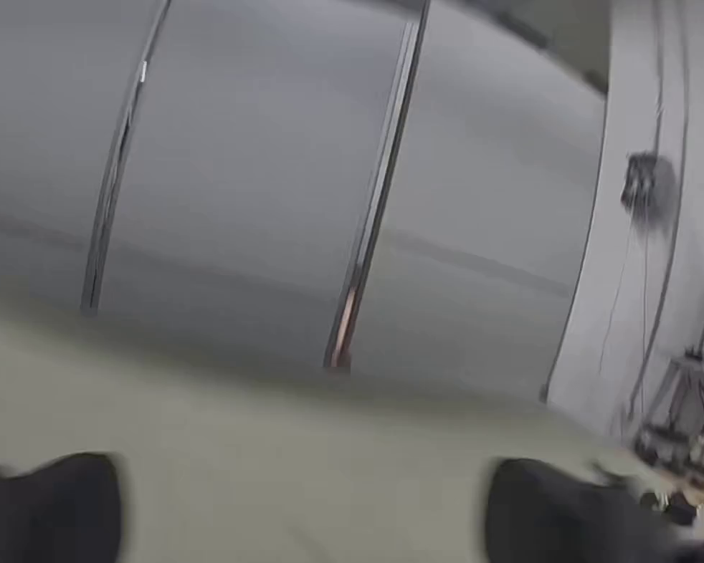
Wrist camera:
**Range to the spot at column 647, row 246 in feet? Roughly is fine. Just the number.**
7

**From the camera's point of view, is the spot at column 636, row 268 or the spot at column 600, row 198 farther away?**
spot at column 600, row 198

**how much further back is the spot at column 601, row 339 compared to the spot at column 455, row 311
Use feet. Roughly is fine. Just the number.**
2

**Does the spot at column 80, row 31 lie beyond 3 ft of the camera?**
Yes

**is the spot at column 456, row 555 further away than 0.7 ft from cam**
Yes

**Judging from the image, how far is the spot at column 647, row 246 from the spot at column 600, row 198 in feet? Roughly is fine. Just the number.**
2

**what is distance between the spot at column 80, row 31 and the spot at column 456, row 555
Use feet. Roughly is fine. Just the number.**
6

